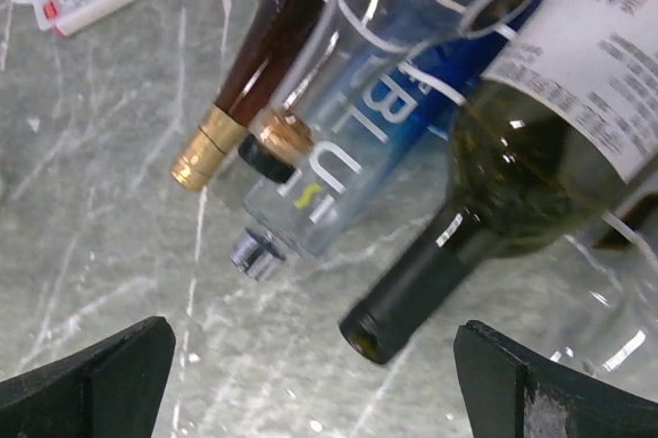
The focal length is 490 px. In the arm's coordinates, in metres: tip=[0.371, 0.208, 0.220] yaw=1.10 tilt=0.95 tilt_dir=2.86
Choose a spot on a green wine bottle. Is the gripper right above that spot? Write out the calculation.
Green wine bottle: pixel (523, 170)
Going straight down, the gripper lands at: (359, 321)
Gap right in the picture ≈ 0.066 m
Gap up in the picture ≈ 0.057 m
Picture right, in the arm's axes = (cos(yaw), sin(yaw)) = (cos(1.10), sin(1.10)) = (0.454, 0.891)
Picture up, in the arm's axes = (-sin(yaw), cos(yaw)) = (-0.891, 0.454)
Move = gap right × picture right + gap up × picture up = 0.066 × (0.454, 0.891) + 0.057 × (-0.891, 0.454) = (-0.021, 0.085) m
New position = tip + move = (0.371, 0.208) + (-0.021, 0.085) = (0.350, 0.293) m
Distance to move = √((-0.021)² + 0.085²) = 0.088 m
Lined up (within 0.02 m)? 0.088 ≥ 0.02, so no
